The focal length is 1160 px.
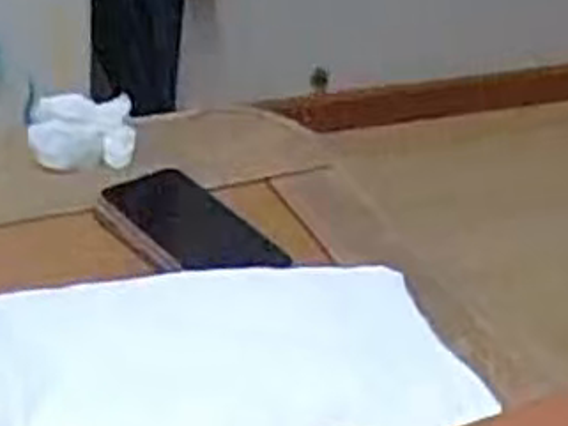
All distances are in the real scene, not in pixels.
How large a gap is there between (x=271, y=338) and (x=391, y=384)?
0.08 meters

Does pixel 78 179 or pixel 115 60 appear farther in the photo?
pixel 115 60

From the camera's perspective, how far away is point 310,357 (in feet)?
2.27

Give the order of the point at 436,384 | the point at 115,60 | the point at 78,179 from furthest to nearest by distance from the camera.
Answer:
the point at 115,60 > the point at 78,179 > the point at 436,384

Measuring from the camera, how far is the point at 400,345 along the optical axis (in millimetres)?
699

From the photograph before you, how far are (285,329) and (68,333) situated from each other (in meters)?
0.13

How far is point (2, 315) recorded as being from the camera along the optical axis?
672mm

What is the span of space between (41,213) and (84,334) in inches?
6.89

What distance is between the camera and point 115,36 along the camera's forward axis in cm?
169.1

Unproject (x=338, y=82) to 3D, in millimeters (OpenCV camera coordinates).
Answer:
(93, -226, 2056)

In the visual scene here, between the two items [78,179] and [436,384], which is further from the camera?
[78,179]

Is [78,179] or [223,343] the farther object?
[78,179]

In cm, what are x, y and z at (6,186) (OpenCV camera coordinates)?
(-20.4, -2.0, 83.9)

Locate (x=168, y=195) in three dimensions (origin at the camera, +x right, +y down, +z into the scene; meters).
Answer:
(-0.081, -0.012, 0.811)

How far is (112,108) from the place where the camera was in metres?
0.91

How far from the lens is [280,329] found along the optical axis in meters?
0.71

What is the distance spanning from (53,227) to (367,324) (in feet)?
0.81

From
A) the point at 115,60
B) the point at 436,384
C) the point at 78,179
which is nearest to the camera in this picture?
the point at 436,384

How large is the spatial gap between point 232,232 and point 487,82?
1029mm

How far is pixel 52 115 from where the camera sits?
904mm

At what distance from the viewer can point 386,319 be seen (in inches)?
28.18

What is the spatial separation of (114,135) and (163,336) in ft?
0.79

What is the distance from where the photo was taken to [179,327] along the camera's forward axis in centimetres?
69.3
